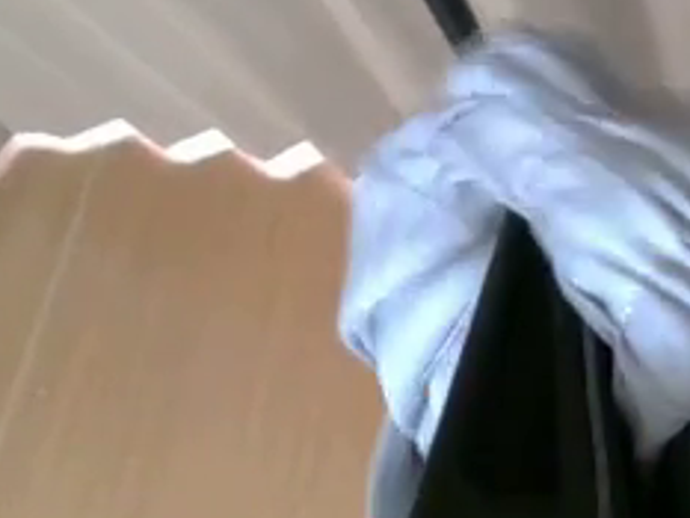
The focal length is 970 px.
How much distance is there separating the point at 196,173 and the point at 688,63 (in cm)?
83.2

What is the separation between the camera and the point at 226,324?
1.467m

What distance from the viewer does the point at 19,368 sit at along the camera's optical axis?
5.283 feet

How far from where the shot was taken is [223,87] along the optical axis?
1.345 meters

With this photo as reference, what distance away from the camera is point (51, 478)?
151.5 centimetres

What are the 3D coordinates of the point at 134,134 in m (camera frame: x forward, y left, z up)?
(1.591, 0.318, 0.194)

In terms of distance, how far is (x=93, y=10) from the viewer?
122.9cm

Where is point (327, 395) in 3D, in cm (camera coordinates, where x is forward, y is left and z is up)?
(135.7, 2.1, -18.6)

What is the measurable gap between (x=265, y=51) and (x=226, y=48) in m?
0.048

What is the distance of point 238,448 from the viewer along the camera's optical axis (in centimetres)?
139.4

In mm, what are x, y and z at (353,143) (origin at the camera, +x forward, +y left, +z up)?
(1402, -15, 165)

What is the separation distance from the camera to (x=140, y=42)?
128.3 centimetres

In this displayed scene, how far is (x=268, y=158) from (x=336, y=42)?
35.8 cm

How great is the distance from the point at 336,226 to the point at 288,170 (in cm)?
12.5

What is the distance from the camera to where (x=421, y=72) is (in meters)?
1.174

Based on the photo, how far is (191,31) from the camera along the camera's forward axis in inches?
47.75
